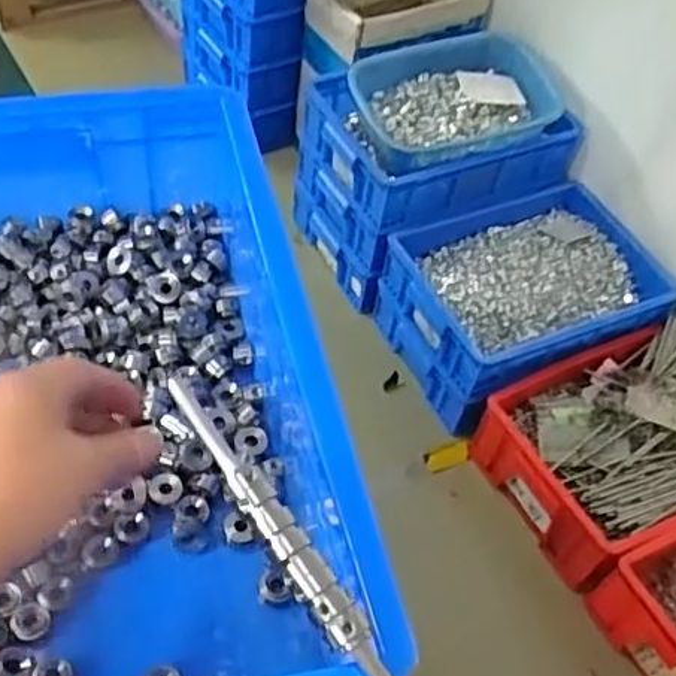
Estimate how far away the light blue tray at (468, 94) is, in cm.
154.6
